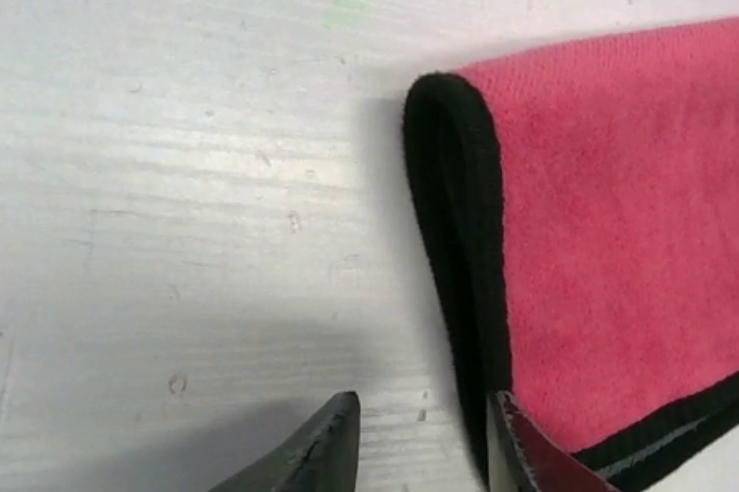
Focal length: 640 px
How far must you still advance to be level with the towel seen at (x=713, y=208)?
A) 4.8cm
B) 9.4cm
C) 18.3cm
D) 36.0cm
B) 9.4cm
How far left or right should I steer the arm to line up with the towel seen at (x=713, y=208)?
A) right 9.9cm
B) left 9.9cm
A) right 9.9cm
